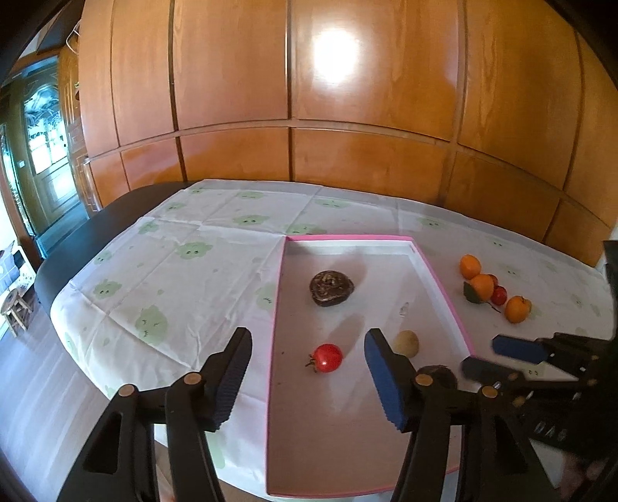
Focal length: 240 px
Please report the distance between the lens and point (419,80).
13.5 inches.

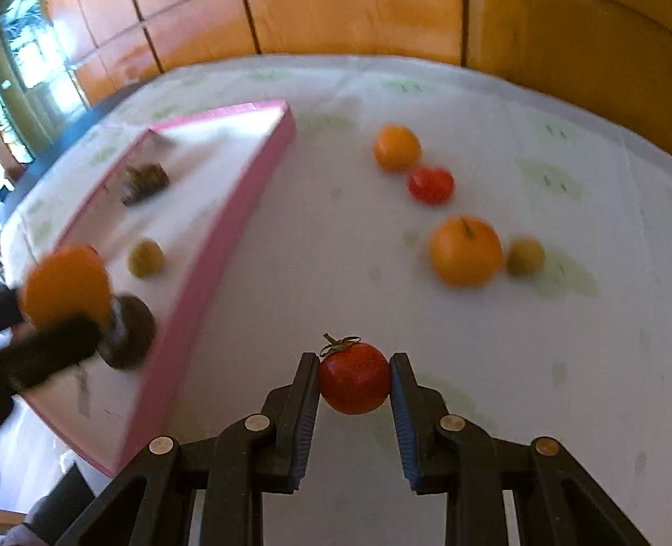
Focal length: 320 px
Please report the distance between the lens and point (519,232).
7.5 inches.

